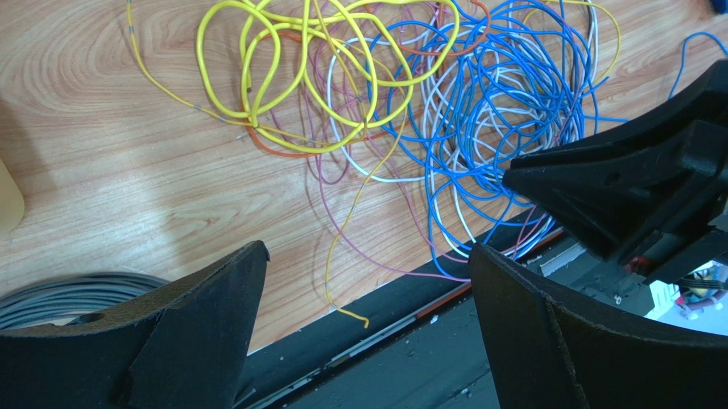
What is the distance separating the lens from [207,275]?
106 mm

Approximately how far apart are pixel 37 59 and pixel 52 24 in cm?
1.7

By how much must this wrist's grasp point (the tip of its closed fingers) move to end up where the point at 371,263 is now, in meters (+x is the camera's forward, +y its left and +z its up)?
(0.091, -0.002, -0.017)

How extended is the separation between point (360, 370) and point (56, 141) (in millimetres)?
209

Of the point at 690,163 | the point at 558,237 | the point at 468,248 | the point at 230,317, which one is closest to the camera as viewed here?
the point at 230,317

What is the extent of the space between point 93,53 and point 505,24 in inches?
10.19

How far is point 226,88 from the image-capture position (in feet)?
0.65

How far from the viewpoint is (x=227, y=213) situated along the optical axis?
202 mm

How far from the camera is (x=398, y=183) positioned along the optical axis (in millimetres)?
244

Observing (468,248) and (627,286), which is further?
(627,286)

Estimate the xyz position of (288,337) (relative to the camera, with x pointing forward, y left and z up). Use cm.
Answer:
(22.5, 4.9, -7.9)

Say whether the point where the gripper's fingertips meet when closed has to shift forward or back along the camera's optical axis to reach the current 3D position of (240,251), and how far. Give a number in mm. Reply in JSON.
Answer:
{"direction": "back", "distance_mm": 18}

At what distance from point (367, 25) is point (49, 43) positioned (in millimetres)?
162

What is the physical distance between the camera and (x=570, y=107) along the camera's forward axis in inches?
11.48

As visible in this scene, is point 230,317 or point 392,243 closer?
point 230,317

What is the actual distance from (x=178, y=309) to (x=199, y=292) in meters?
0.01

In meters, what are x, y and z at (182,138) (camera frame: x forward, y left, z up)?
(0.192, 0.097, 0.036)

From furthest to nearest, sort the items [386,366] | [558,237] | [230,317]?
[558,237]
[386,366]
[230,317]

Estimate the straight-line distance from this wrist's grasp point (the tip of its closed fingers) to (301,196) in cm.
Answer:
8.4

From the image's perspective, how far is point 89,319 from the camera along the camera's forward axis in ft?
0.25

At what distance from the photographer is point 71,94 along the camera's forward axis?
6.75 inches

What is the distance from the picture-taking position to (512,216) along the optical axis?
0.28 metres

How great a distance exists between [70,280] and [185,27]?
13.6cm

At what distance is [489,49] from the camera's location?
26.0 cm

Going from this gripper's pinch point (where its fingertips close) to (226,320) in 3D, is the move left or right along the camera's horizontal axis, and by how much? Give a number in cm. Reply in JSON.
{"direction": "left", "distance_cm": 4.1}

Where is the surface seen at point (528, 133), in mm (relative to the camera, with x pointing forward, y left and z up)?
(280, -121, 57)

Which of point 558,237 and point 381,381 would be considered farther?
point 558,237
